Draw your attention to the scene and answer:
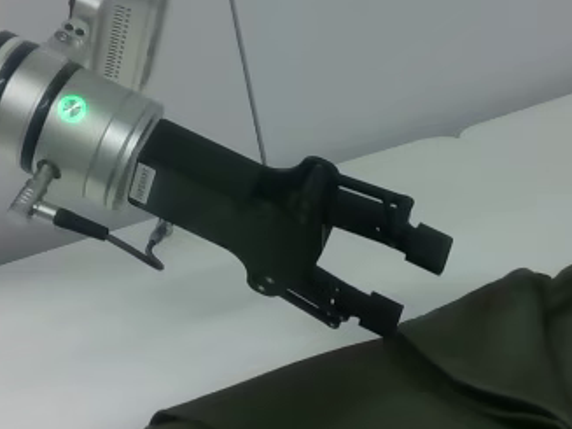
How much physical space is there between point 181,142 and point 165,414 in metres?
0.14

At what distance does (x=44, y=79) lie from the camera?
1.542ft

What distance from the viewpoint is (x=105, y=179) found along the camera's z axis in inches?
18.54

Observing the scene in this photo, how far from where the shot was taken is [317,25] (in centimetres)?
86.9

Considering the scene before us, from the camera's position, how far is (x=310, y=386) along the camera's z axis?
0.53 m

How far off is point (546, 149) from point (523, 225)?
5.89 inches

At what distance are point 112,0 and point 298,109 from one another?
1.288 ft

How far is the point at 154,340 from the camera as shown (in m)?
0.63

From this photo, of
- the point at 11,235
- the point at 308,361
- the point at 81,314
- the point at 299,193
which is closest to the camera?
the point at 299,193

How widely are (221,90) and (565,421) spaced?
18.60 inches

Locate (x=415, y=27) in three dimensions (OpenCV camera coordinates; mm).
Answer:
(110, -159, 898)

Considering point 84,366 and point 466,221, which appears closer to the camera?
point 84,366

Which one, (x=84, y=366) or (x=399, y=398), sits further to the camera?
(x=84, y=366)

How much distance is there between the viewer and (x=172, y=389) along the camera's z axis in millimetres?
572

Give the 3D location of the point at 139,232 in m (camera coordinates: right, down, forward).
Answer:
(-0.115, 0.014, 0.829)

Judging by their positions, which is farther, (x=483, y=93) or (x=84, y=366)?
(x=483, y=93)

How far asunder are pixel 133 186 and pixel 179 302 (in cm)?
21.0

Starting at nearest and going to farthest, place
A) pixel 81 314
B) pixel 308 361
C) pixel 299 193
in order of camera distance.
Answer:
pixel 299 193 → pixel 308 361 → pixel 81 314

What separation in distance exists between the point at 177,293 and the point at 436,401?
9.54 inches

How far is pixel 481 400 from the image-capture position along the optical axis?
0.49 meters

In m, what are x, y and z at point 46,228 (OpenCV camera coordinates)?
(-0.192, 0.011, 0.845)

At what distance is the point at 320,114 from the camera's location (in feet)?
2.94

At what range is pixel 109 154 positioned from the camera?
46.8 cm
